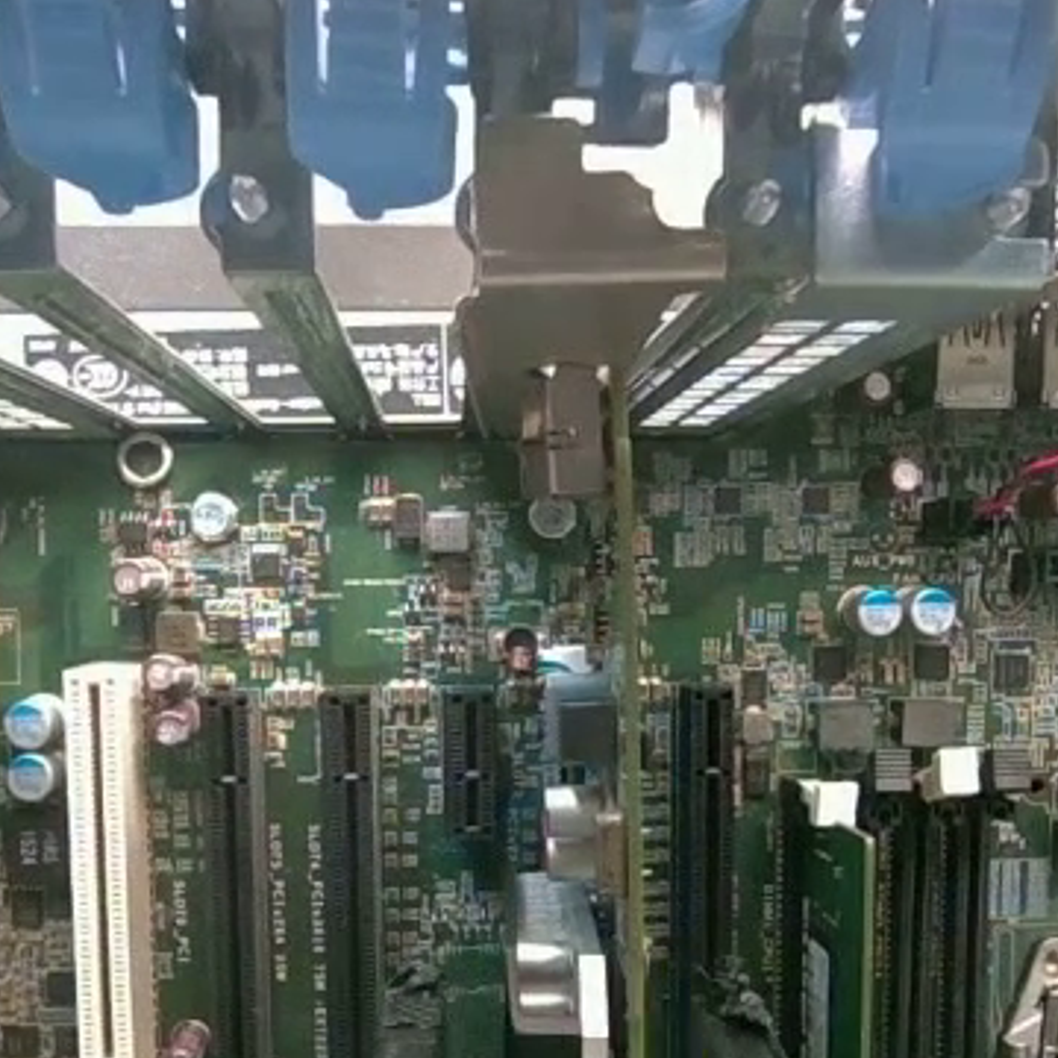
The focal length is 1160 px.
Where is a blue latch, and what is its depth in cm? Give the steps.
Pixel: (368, 60)
Edge pixels: (286, 80), (448, 80)
Size in pixels = 448 - 286 = 162 px
Actual size ≈ 1.1 cm
Depth = focal length * actual size / size in pixels = 1160 * 1.1 / 162 = 7.9 cm
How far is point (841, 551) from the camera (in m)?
0.205
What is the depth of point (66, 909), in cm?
20.3
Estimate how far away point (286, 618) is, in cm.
20.1
